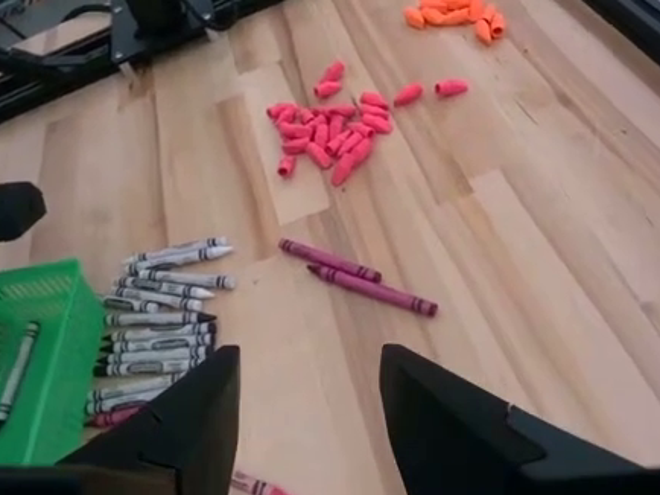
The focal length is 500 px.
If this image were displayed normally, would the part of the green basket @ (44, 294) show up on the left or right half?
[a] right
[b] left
b
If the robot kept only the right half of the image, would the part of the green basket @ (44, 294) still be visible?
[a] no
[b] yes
a
